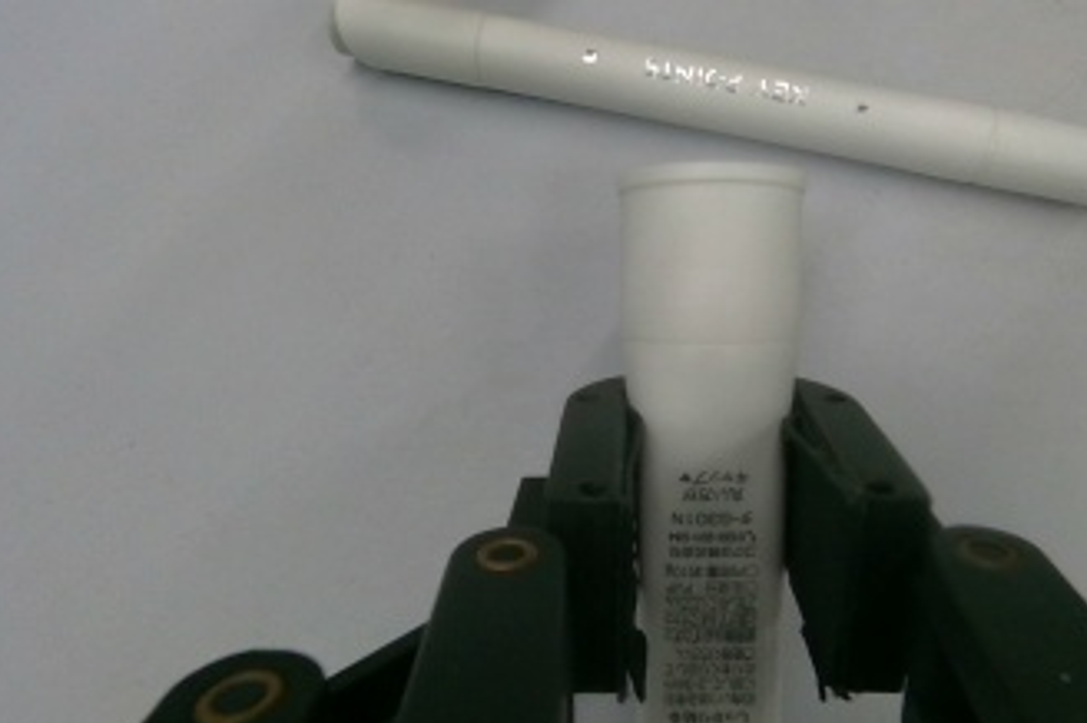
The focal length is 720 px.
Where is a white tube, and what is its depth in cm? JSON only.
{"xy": [975, 144], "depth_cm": 12.2}
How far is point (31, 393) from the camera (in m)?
0.13
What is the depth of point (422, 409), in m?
0.13
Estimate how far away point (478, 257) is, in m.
0.13
